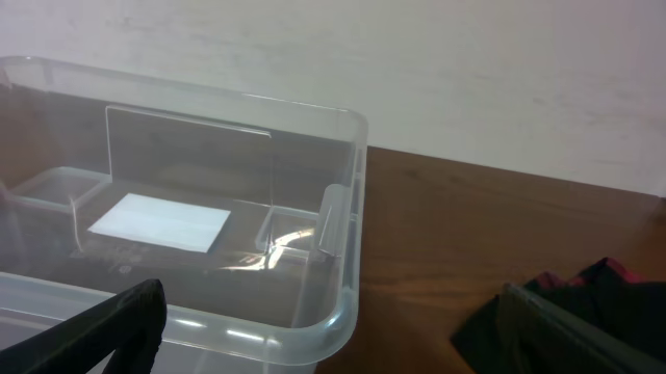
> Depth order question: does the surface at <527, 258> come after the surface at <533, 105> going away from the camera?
No
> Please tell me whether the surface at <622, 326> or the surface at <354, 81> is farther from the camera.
The surface at <354, 81>
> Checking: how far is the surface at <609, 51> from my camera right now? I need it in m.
Roughly 0.501 m
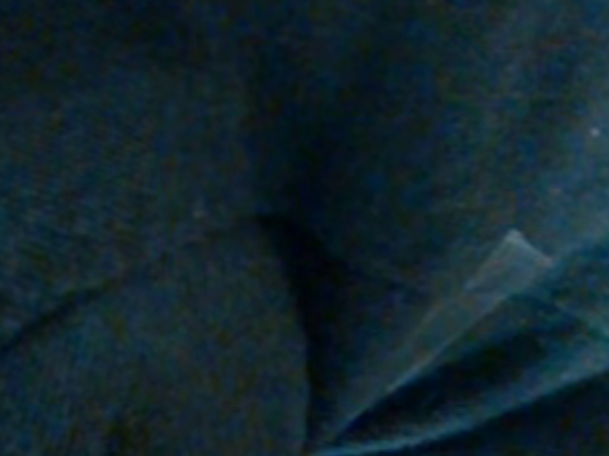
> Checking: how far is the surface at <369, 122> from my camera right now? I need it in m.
Roughly 0.106 m
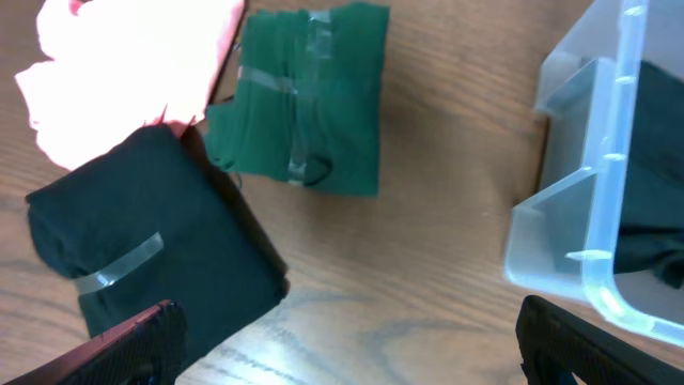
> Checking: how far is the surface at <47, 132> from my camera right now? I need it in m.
Roughly 0.281 m
